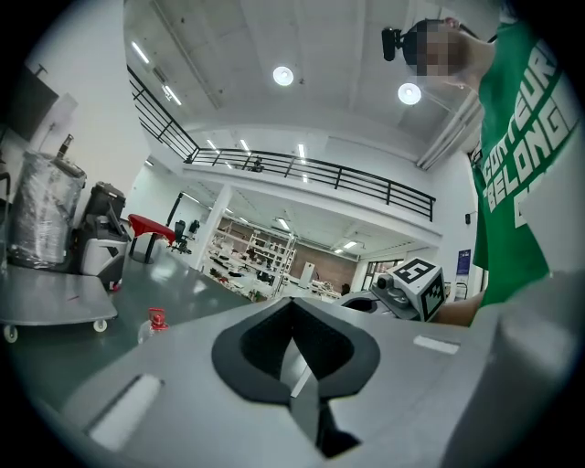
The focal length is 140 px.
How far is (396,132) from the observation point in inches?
122.91

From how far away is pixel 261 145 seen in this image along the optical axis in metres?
6.368

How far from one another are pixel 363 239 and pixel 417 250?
6.385ft

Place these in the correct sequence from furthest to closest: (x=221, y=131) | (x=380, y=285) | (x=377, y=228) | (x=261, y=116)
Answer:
1. (x=221, y=131)
2. (x=261, y=116)
3. (x=377, y=228)
4. (x=380, y=285)

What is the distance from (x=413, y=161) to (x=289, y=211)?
434.4 centimetres

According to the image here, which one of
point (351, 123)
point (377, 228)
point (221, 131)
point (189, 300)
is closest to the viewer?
point (189, 300)

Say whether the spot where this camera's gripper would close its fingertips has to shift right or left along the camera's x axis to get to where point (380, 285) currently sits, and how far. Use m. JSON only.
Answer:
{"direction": "right", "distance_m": 0.142}

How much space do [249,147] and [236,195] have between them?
12.456 ft

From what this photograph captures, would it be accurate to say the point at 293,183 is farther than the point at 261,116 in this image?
No

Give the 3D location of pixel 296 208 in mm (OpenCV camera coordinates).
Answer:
(140, -718, 4161)

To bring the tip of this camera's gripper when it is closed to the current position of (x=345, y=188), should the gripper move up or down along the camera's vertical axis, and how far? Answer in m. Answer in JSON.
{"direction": "up", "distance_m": 1.118}

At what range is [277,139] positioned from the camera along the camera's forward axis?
5741 millimetres

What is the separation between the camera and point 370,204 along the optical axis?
267.3 centimetres

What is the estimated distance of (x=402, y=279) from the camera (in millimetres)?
173

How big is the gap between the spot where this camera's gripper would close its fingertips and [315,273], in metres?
7.776

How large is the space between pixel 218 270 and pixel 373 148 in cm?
563.5

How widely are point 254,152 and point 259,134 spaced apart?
306.5cm

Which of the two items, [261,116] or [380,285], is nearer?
[380,285]

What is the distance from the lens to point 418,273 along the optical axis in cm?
16.1

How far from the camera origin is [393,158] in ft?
11.066

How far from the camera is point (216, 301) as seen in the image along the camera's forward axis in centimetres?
206.5

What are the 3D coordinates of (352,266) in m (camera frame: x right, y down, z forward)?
(3.370, 1.914, 7.218)

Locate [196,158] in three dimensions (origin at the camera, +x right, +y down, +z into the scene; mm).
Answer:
(-3761, -2898, 4385)

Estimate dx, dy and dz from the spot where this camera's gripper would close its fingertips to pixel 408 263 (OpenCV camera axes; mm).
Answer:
(195, 2, 86)

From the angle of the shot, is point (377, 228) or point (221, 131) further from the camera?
point (221, 131)

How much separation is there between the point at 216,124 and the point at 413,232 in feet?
24.970

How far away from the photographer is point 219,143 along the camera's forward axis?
693.6cm
